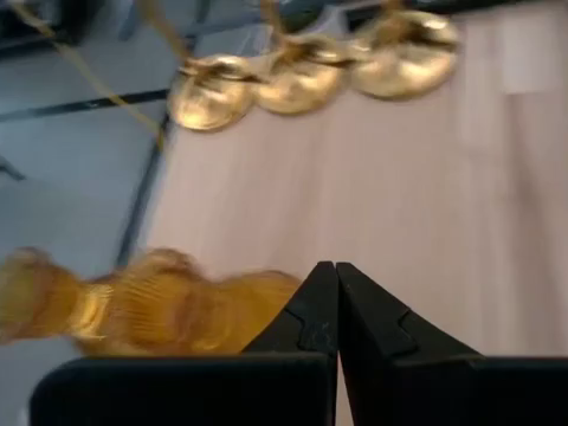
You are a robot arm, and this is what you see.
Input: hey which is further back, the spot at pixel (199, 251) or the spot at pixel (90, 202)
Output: spot at pixel (90, 202)
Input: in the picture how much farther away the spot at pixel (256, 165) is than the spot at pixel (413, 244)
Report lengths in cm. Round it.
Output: 6
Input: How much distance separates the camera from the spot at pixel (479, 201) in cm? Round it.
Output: 33
